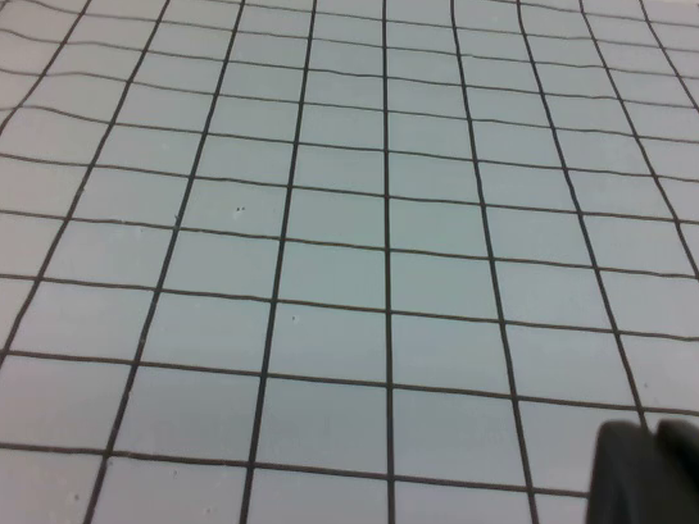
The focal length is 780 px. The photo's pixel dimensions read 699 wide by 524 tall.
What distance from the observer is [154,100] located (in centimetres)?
43.6

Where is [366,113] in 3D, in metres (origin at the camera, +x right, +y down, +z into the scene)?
(0.010, -0.086, 0.452)

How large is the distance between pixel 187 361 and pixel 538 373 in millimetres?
141

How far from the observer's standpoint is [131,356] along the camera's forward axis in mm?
301

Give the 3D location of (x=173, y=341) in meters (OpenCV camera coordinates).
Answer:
(-0.070, 0.032, 0.310)

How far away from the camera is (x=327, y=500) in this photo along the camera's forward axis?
0.874 feet

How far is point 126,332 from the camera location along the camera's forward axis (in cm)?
31.0

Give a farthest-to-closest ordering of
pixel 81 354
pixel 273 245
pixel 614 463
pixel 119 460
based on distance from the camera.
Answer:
pixel 273 245
pixel 81 354
pixel 119 460
pixel 614 463

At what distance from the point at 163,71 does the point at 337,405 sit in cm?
25.7

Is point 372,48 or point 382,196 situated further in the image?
point 372,48

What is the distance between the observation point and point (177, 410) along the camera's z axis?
28.6 centimetres

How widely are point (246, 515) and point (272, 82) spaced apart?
28.2cm

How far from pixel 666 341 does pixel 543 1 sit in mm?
335

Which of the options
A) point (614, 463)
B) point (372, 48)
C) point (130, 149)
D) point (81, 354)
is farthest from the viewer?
point (372, 48)

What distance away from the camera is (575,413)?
0.31m

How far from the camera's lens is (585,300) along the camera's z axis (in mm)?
356

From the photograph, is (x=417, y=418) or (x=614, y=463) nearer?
(x=614, y=463)

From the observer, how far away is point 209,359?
0.30 m

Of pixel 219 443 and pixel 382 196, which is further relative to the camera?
pixel 382 196

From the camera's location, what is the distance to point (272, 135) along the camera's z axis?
1.392 feet

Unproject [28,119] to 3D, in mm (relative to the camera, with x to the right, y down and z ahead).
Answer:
(-167, -74, 408)

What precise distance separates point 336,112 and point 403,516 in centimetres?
25.4

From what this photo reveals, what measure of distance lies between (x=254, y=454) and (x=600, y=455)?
0.18m
